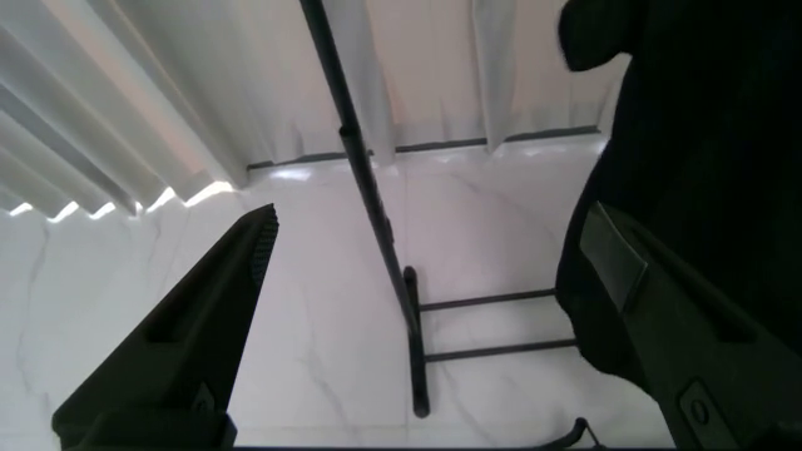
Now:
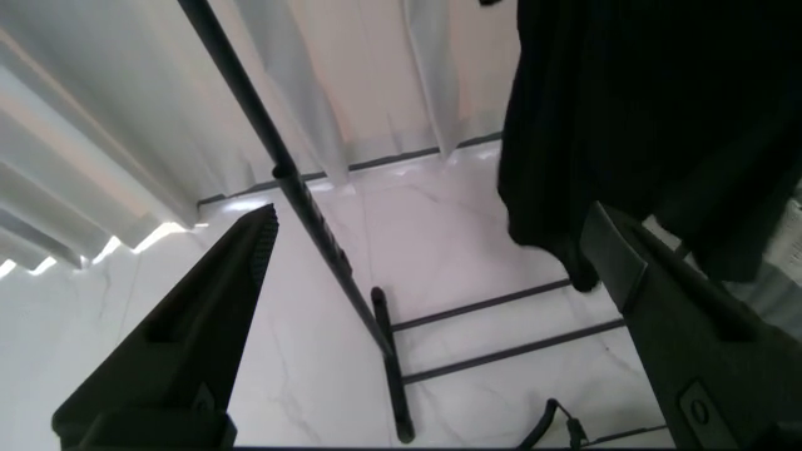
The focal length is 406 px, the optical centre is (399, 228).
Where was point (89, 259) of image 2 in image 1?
[144, 207]
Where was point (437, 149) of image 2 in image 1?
[485, 141]
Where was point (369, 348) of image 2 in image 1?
[395, 323]
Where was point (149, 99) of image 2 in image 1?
[217, 61]
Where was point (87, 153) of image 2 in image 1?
[155, 106]
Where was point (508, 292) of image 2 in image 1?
[539, 288]
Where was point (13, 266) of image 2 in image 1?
[75, 208]
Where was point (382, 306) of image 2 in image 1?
[413, 285]
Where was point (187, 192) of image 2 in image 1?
[240, 155]
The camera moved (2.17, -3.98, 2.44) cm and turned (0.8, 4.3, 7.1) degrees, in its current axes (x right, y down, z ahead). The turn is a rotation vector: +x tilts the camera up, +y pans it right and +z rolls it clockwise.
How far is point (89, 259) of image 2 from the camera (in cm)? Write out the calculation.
Match in image 1: (144, 207)
Lens distortion: small
Without the rotation = (144, 207) rotated by (-0.8, -4.3, -7.1) degrees = (99, 247)
Parallax in y = 247 - 259 = -12 px
Pixels from centre = 247 - 228 = 19 px
Depth = (focal length · move down - pixels from centre · move ahead) / parallax = (406 · (-3.98) - 19 · 2.44) / (-12) = (-1615.88 - 46.36) / (-12) = -1662.24 / (-12) = 138.5 cm
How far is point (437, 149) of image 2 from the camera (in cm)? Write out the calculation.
Match in image 1: (485, 141)
Lens distortion: small
Without the rotation = (485, 141) rotated by (-0.8, -4.3, -7.1) degrees = (443, 140)
Parallax in y = 140 - 149 = -9 px, too small to triangulate
Depth ≈ 143.9 cm
